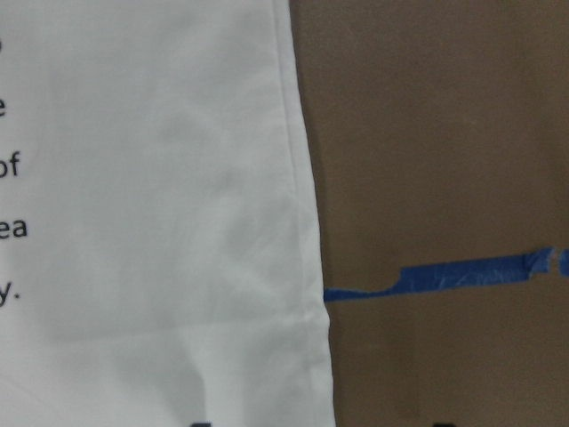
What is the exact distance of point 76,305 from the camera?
152 mm

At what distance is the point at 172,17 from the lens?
14.8 cm

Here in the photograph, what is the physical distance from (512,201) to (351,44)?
8.3 cm

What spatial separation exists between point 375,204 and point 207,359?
85 mm

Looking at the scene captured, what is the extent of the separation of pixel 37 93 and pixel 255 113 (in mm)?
80

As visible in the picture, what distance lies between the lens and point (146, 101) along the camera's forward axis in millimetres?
149

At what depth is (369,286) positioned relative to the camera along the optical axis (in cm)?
15.4

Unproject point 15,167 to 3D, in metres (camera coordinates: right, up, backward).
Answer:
(-0.099, 0.016, -0.150)

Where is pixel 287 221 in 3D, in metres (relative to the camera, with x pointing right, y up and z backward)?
(0.001, -0.004, -0.151)

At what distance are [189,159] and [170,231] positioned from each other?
27mm

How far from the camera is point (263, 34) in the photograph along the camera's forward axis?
0.486ft

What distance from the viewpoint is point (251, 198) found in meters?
0.15

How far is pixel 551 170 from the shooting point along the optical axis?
0.501 ft

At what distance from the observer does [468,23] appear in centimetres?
15.1

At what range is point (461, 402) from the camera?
0.510 feet

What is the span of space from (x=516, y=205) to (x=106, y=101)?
0.16 meters

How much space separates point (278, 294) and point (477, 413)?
0.09 m

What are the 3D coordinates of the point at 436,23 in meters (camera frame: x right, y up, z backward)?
(0.055, 0.069, -0.151)
